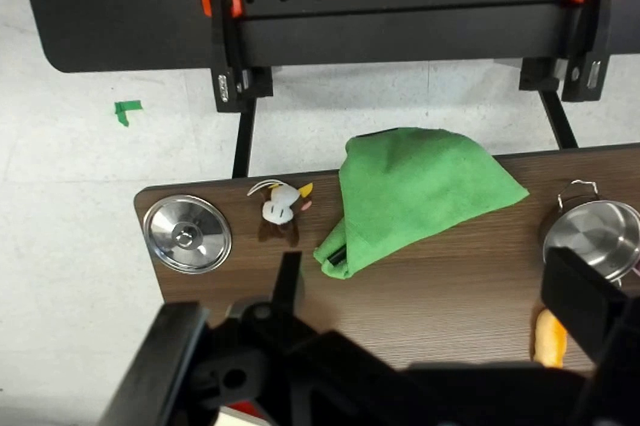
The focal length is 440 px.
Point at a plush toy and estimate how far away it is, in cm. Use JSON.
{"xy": [287, 200], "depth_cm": 45.1}
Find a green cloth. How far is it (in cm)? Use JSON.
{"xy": [424, 181], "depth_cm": 42.8}
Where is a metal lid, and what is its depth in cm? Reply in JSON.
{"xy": [188, 234], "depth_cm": 49.8}
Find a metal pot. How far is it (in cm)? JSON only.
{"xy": [593, 225], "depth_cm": 44.2}
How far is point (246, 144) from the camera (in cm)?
103.4
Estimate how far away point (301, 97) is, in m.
1.194
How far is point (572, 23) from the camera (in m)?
0.322
